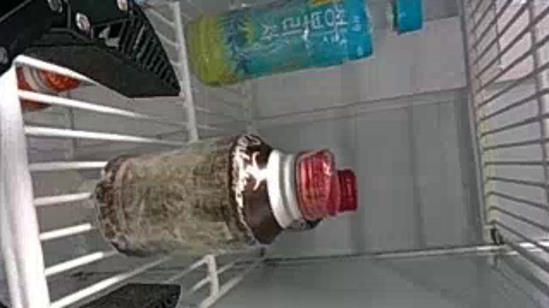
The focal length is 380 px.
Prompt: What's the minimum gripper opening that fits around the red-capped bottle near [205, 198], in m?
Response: My estimate is 0.061 m.

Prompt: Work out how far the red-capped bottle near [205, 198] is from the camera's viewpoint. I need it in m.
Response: Approximately 0.185 m.

